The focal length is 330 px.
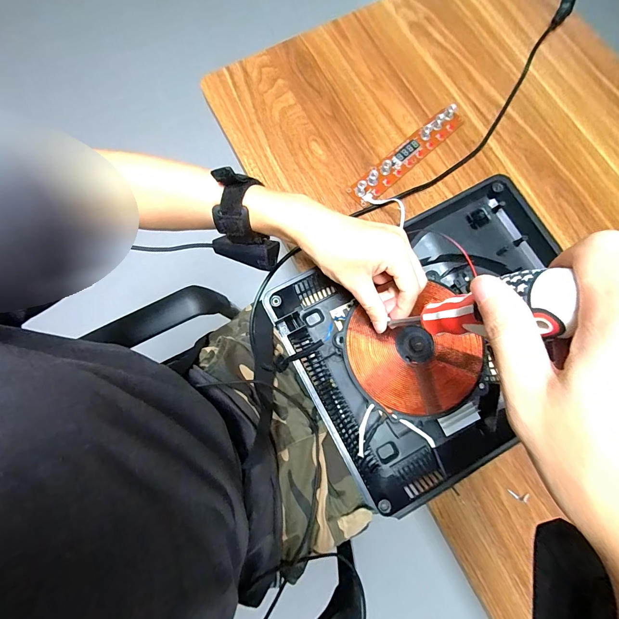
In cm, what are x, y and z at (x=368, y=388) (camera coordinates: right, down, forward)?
(6.5, 8.6, 35.5)

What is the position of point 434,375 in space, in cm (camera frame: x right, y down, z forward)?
(13.7, 7.2, 35.7)

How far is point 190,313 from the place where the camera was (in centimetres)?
52.9

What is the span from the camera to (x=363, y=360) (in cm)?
36.2

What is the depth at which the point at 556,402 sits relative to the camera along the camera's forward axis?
4.71 inches

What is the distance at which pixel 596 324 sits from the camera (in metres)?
0.119

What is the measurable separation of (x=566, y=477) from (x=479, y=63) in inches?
24.66

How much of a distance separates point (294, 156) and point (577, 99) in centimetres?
44.4

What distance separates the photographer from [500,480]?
39.1 cm

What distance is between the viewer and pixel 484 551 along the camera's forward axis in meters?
0.371

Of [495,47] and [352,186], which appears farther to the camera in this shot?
[495,47]

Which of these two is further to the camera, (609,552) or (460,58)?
(460,58)

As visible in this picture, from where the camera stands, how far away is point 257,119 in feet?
1.643

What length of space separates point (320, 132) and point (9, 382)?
47.1 cm

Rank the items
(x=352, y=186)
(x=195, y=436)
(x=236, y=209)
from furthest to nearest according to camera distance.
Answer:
1. (x=352, y=186)
2. (x=195, y=436)
3. (x=236, y=209)

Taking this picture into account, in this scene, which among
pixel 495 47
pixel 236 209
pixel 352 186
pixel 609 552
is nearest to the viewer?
pixel 609 552

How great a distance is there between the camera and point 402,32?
1.750 feet

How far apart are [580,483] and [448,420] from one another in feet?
0.872

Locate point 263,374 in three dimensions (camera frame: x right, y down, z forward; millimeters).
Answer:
(-79, 111, 559)

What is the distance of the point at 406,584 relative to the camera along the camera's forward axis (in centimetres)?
51.8

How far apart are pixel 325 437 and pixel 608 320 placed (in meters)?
0.501

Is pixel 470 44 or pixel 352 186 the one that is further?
pixel 470 44

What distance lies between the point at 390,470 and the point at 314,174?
1.334 ft
